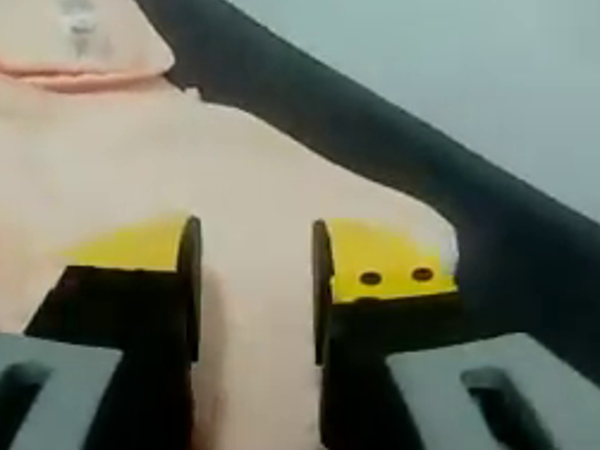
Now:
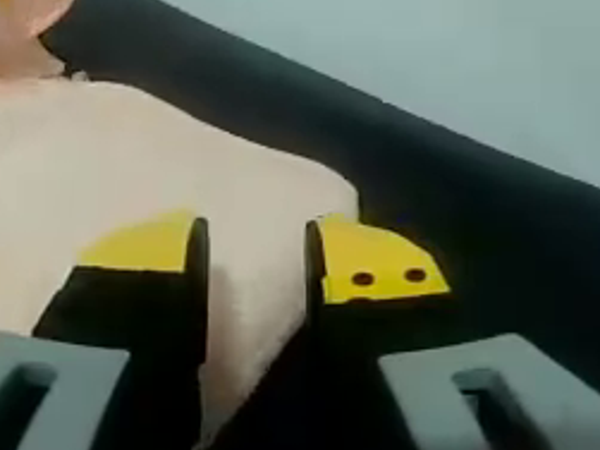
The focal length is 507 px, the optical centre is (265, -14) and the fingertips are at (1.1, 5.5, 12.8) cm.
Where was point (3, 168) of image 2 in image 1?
[111, 165]
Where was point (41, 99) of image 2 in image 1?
[157, 112]
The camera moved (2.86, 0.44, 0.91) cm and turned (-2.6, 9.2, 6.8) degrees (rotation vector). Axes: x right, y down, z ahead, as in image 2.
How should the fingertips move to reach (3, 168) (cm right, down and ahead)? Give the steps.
In image 1: (111, 165)
Lens distortion: too large to triangulate
Depth by eye: about 14.5 cm
Right of the camera: about -8.7 cm
Down from the camera: about 6.1 cm
From the fingertips = (right, down, depth) - fingertips = (-8.7, 6.1, 14.5) - (1.1, 5.5, 12.8) = (-9.8, 0.6, 1.7) cm
Between the fingers? no
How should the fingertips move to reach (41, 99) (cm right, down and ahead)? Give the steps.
In image 1: (157, 112)
Lens distortion: too large to triangulate
Depth by eye: about 19.2 cm
Right of the camera: about -9.3 cm
Down from the camera: about 4.7 cm
From the fingertips = (right, down, depth) - fingertips = (-9.3, 4.7, 19.2) - (1.1, 5.5, 12.8) = (-10.4, -0.8, 6.4) cm
Between the fingers? no
